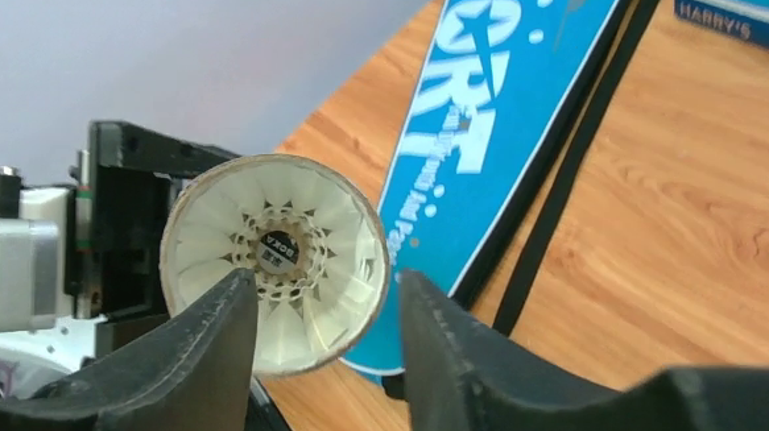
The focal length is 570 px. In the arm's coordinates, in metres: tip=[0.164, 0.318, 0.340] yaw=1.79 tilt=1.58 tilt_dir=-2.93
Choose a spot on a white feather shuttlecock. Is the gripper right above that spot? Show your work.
White feather shuttlecock: at (271, 216)
Going straight down, the gripper lands at: (352, 327)
Offset right in the image ≈ -0.015 m
Offset up in the image ≈ 0.030 m
Image right, in the arm's axes = (cos(yaw), sin(yaw)) = (cos(1.79), sin(1.79)) = (-0.217, 0.976)
Image up, in the arm's axes = (-sin(yaw), cos(yaw)) = (-0.976, -0.217)
Move = offset right × image right + offset up × image up = -0.015 × (-0.217, 0.976) + 0.030 × (-0.976, -0.217) = (-0.026, -0.021) m
New position = tip + move = (0.164, 0.318) + (-0.026, -0.021) = (0.138, 0.297) m
Distance to move = √((-0.026)² + (-0.021)²) = 0.033 m
Lined up (within 0.02 m)? 0.033 ≥ 0.02, so no
